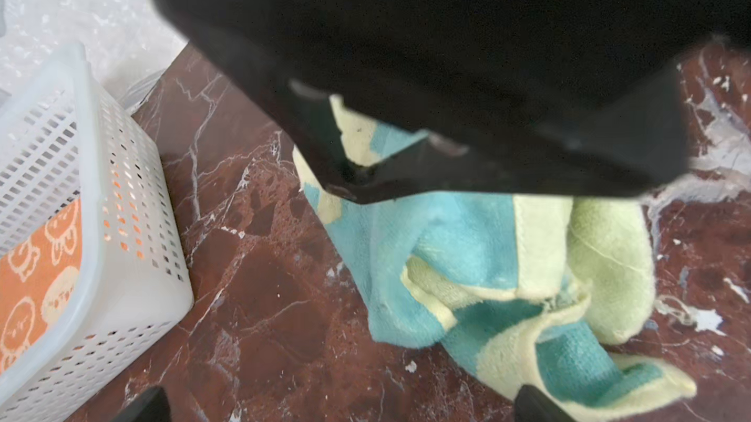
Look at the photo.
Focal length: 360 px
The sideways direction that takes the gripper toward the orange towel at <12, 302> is left.
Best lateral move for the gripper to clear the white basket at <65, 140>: right.
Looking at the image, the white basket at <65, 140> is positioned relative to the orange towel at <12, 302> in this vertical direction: up.
